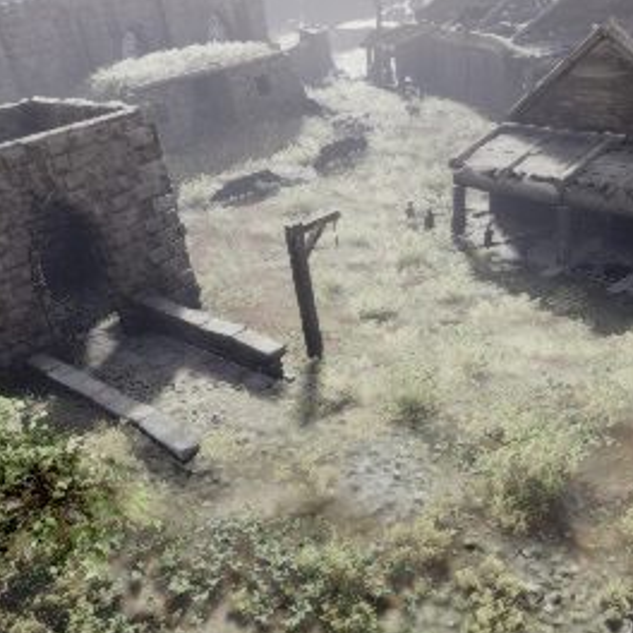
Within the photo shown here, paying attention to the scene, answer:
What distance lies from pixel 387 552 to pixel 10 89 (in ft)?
105

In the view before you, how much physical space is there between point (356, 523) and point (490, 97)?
29.7 metres

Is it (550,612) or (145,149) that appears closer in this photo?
(550,612)

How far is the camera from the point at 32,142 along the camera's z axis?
56.1 feet

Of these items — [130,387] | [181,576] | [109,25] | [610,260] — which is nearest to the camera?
[181,576]

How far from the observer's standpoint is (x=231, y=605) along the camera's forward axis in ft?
37.9

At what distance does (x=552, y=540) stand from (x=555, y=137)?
1514 cm

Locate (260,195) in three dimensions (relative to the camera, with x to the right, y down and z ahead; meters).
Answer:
(-2.06, -4.64, 29.86)

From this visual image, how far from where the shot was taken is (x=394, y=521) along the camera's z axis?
12.7 meters

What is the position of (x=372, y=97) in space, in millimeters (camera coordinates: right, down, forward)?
(3274, -12169, 42695)

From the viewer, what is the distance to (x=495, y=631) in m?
10.7

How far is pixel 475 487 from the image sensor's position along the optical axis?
1322 cm

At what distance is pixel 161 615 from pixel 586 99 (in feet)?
61.4

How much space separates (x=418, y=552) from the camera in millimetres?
12184

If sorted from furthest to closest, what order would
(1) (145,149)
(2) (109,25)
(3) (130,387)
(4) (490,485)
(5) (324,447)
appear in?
(2) (109,25) → (1) (145,149) → (3) (130,387) → (5) (324,447) → (4) (490,485)

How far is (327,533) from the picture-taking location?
41.1 feet

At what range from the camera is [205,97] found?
144 feet

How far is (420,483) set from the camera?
517 inches

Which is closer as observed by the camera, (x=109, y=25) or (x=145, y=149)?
(x=145, y=149)

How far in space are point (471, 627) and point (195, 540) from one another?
458 cm

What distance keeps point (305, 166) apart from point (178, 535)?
21439 millimetres

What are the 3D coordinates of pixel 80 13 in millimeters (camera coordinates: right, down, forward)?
(-11236, -14619, 38298)

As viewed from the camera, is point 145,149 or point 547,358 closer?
point 547,358
